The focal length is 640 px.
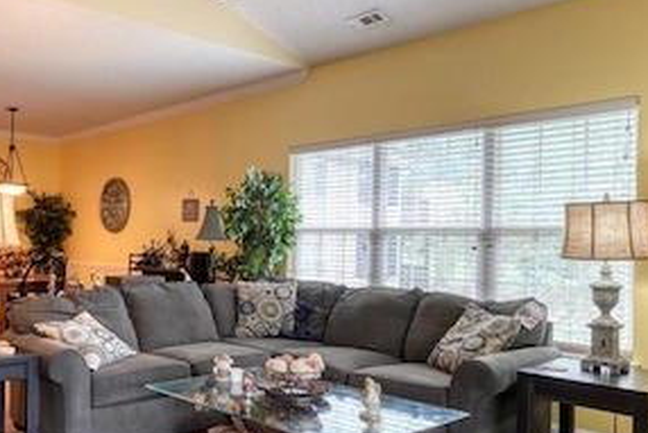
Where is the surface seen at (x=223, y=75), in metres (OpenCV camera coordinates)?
(-0.95, -1.28, 5.80)

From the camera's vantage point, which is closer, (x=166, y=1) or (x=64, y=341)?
(x=64, y=341)

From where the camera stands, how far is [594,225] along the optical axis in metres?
3.36

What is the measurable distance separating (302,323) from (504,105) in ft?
6.74

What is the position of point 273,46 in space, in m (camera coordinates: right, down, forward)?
(-0.45, -1.40, 5.35)

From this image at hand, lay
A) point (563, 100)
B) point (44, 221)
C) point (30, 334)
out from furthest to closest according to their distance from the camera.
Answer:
point (44, 221) > point (563, 100) > point (30, 334)

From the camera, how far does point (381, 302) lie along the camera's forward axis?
178 inches

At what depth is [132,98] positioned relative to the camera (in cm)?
656

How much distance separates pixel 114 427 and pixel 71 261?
19.4 feet

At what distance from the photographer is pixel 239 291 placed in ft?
16.0

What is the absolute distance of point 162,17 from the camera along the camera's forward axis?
4485 mm

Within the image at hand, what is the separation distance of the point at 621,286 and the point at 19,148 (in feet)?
25.3

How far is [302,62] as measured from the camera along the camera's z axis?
5.59 meters

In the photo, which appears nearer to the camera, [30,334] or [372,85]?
[30,334]

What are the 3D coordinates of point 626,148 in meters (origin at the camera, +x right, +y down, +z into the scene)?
(1.70, -0.38, 4.02)

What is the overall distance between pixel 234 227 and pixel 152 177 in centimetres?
238

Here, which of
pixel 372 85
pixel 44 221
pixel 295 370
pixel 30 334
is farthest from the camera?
pixel 44 221

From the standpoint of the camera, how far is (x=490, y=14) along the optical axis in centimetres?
453

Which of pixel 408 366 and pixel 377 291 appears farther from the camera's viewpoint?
pixel 377 291

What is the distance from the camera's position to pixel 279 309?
4.80 meters

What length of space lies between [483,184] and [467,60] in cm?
88

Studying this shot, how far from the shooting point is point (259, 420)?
2.69 metres

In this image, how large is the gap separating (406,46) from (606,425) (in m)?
2.92
